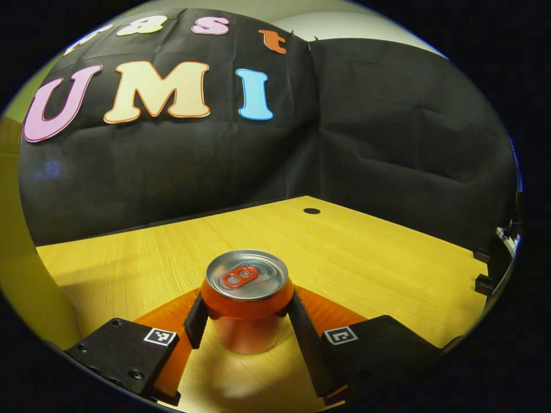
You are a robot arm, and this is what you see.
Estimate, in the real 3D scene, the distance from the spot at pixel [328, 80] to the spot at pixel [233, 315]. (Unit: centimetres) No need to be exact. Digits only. 106
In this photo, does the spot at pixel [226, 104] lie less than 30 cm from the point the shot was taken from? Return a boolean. False
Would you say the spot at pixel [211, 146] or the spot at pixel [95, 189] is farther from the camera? spot at pixel [211, 146]
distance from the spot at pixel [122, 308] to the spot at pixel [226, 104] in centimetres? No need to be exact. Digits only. 69
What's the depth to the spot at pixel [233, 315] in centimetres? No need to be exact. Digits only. 9
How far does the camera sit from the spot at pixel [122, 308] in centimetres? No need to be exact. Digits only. 14
